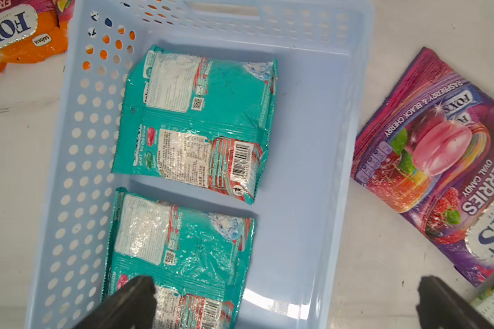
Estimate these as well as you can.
Q: Looking at the image, how far left or right of the fingertips is the basket located at [307, 145]?
A: 0.02 metres right
Q: Camera distance of the purple candy bag located at [459, 169]?
A: 0.23 metres
Q: How much does the wrist need to advance for the fingertips to be even with the basket located at [307, 145]?
A: 0.18 metres
Q: Determine whether the purple candy bag located at [459, 169] is positioned to the right of the gripper in the frame.
A: Yes
